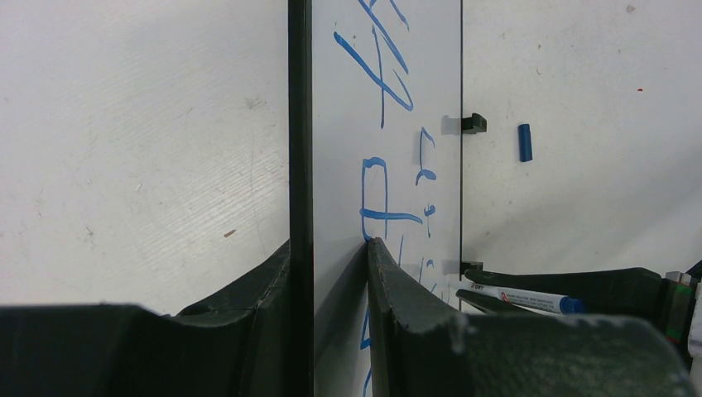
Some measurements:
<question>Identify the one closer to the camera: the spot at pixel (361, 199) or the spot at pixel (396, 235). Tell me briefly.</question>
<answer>The spot at pixel (361, 199), it seems.</answer>
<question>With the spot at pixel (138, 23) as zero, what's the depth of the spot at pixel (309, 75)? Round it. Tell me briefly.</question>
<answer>Looks like -0.23 m.</answer>
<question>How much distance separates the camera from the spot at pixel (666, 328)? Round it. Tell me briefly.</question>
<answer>Depth: 0.17 m.</answer>
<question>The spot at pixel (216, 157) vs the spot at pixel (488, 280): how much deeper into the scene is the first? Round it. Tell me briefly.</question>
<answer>0.09 m, approximately.</answer>
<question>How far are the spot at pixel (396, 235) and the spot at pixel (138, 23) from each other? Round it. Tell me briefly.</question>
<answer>Close to 0.32 m.</answer>
